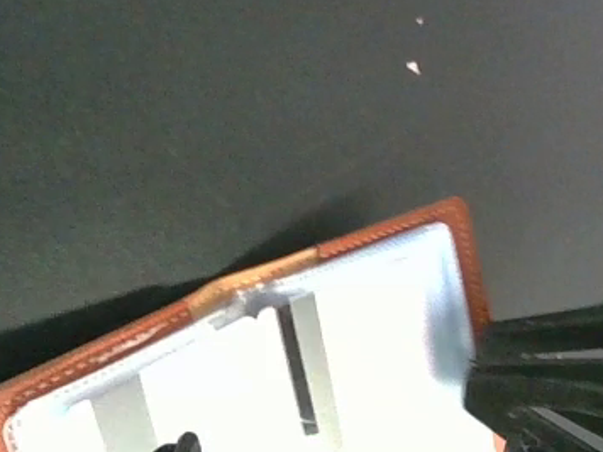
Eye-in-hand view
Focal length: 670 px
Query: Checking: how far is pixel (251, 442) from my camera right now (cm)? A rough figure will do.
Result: It's about 16 cm away.
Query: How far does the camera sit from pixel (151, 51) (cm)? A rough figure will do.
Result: Depth: 16 cm.
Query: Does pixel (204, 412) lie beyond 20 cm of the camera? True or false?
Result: False.
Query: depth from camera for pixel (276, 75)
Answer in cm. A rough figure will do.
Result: I'd say 19 cm.
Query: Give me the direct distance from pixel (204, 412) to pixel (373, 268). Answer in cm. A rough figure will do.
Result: Approximately 6 cm.
